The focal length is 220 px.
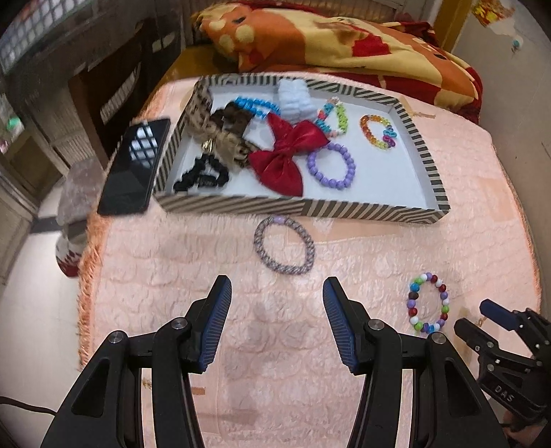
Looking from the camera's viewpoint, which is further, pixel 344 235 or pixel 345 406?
pixel 344 235

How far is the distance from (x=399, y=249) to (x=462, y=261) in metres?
0.113

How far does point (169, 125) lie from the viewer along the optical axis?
0.271 m

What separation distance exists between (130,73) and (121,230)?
395 millimetres

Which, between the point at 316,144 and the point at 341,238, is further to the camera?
the point at 316,144

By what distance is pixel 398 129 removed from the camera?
0.978ft

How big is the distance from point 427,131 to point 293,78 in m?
0.263

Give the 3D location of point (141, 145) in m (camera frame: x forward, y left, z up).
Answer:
(0.247, 0.180, 0.107)

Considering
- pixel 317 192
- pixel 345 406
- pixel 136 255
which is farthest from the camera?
pixel 317 192

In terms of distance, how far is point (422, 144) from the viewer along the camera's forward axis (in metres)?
0.249

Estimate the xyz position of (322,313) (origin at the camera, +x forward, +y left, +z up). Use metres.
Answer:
(0.183, -0.042, -0.079)

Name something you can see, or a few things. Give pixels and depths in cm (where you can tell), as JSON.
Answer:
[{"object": "red bow", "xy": [287, 151], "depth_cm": 23.4}, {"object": "striped tray", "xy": [300, 208], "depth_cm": 20.3}, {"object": "grey woven bracelet", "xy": [284, 250]}]

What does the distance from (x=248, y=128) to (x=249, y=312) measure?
221mm

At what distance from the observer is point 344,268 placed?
0.202 metres

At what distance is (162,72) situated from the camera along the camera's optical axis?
1.763 ft

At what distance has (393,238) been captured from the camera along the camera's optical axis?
0.219m

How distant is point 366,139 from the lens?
280 mm

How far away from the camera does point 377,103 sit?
307 millimetres
